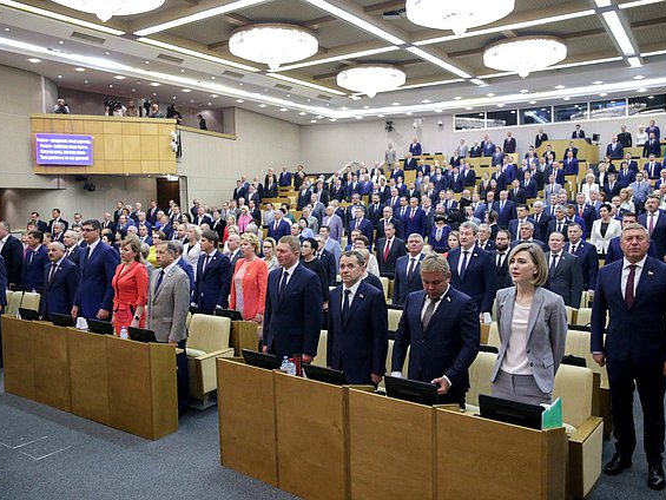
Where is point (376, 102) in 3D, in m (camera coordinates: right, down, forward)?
(1.42, -4.82, 17.80)

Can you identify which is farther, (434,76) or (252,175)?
(252,175)

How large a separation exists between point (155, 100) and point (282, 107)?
4.08 m

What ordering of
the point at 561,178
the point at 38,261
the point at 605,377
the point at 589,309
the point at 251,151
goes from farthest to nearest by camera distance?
the point at 251,151
the point at 561,178
the point at 38,261
the point at 589,309
the point at 605,377

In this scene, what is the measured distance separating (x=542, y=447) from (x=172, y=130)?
14526 mm

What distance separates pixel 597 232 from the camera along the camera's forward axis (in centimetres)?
780

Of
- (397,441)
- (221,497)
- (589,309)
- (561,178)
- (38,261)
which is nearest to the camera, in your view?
(397,441)

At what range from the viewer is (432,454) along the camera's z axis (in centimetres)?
255

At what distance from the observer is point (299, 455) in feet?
10.1

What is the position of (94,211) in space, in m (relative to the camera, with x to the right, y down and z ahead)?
(-6.62, -1.06, 15.08)

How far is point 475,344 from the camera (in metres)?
2.96

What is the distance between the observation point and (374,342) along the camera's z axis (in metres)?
3.42

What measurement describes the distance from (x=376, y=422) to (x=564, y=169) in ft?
41.5

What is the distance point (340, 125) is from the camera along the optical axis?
70.7ft

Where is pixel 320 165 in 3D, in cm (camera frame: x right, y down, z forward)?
(-52, -340, 2199)

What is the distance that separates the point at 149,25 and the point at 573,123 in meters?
13.9

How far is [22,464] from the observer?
3779 millimetres

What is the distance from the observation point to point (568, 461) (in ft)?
9.29

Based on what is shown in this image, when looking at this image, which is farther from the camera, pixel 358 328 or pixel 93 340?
pixel 93 340

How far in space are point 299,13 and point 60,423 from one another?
7.74m

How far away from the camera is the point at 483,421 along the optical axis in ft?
7.83

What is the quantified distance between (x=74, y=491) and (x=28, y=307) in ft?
12.7

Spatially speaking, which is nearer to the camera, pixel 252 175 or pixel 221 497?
pixel 221 497
